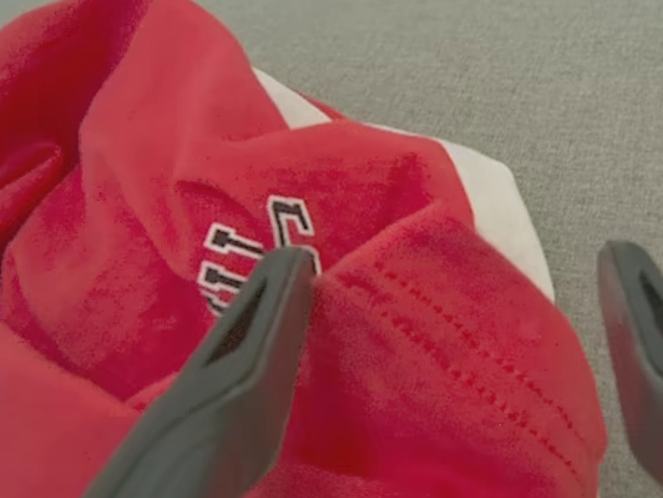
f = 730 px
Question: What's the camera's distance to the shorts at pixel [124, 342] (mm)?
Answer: 175 millimetres.

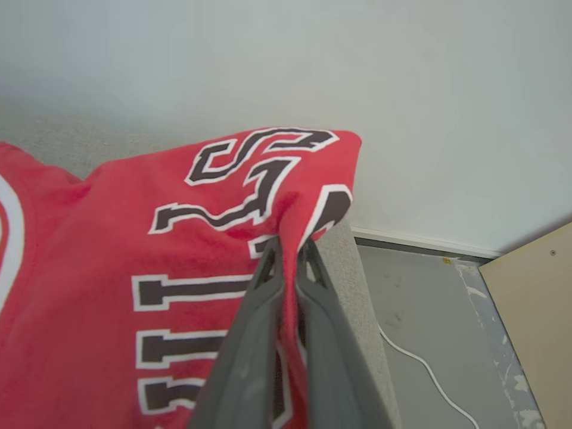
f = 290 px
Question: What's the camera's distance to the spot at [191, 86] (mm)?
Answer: 382 millimetres.

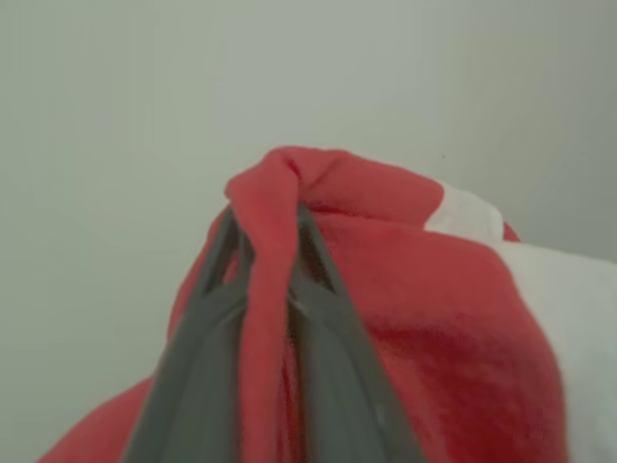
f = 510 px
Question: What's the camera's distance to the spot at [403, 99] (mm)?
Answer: 556 millimetres.

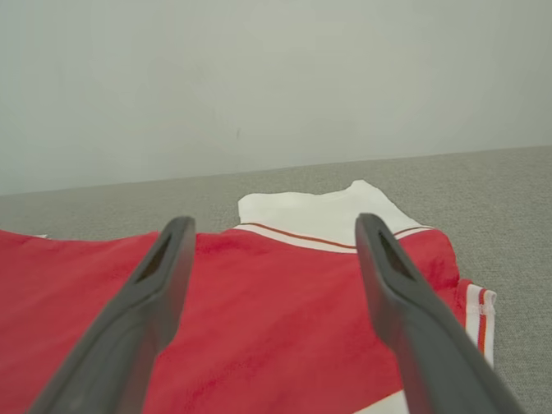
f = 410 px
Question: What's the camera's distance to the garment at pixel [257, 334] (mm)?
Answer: 247 millimetres.

